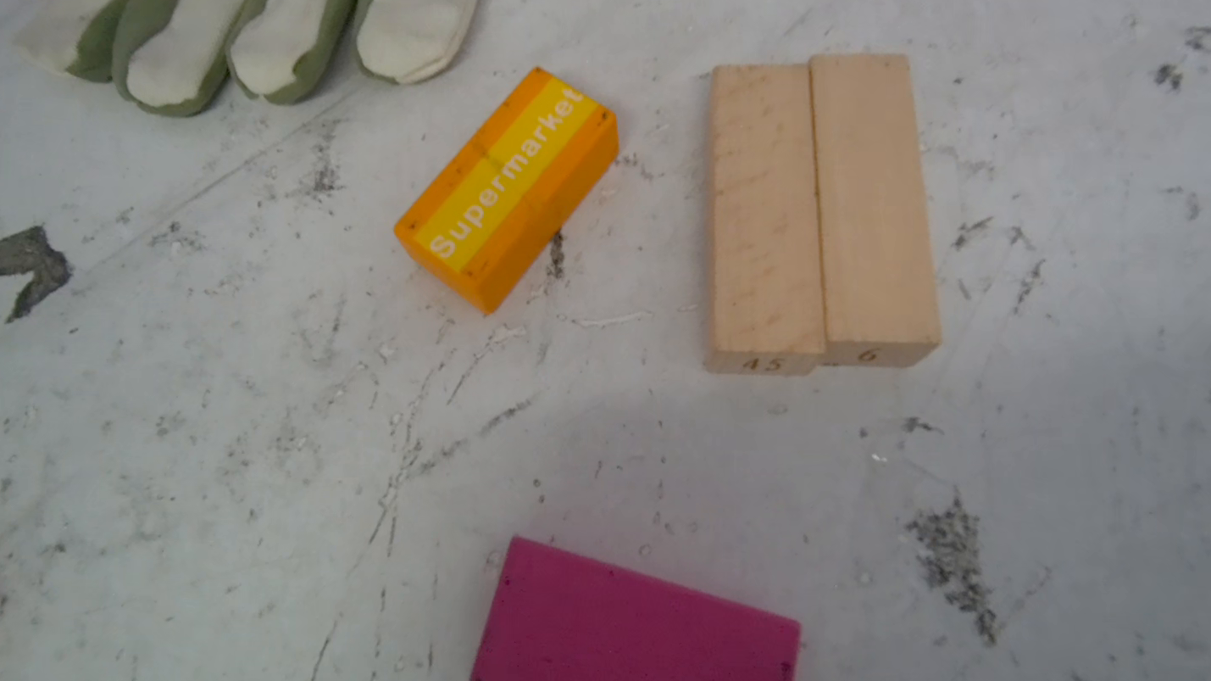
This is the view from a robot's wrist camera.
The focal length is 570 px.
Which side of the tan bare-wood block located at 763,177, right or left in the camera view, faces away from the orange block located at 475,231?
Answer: right
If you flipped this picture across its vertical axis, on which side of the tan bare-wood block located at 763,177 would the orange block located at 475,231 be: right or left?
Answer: right
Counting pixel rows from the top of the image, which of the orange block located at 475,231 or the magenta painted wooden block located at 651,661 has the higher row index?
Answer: the magenta painted wooden block
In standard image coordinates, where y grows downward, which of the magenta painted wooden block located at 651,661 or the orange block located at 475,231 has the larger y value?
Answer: the magenta painted wooden block
